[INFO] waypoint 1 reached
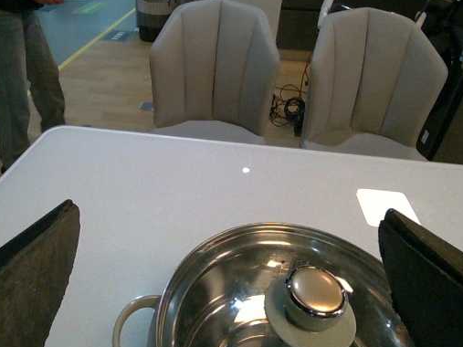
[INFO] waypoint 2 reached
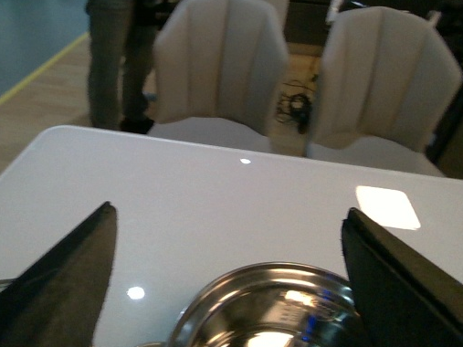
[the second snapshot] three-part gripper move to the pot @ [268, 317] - Right 64 millimeters, down 258 millimeters, forward 143 millimeters.
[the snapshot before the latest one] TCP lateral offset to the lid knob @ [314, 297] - Right 79 millimeters.
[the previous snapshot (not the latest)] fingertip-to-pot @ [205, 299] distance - 294 millimeters.
